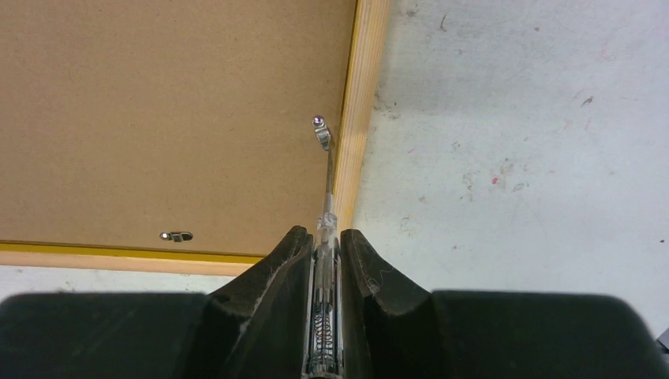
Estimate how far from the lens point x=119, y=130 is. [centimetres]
Around 20.6 cm.

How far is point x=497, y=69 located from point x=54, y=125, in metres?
Around 0.267 m.

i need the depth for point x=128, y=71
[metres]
Around 0.187 m.

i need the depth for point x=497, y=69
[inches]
Around 8.0 in.

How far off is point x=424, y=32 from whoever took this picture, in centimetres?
Around 18.9 cm.

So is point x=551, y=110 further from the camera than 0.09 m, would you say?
Yes.

